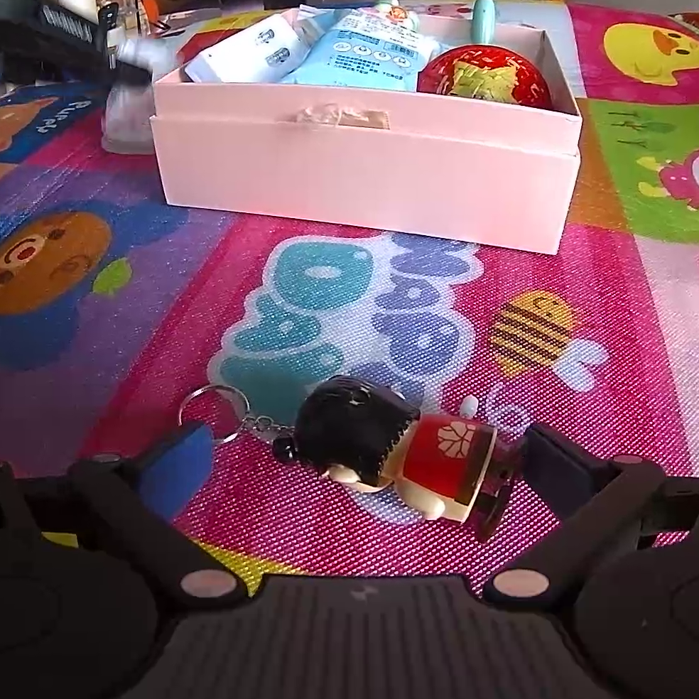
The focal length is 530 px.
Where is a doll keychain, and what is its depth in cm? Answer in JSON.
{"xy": [359, 433], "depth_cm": 13.0}
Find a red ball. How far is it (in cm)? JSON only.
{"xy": [525, 87], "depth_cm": 25.7}
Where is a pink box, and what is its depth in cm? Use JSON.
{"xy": [473, 170], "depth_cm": 21.4}
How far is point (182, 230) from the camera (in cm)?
24.6
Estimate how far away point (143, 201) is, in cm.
26.9
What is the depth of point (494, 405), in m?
0.169
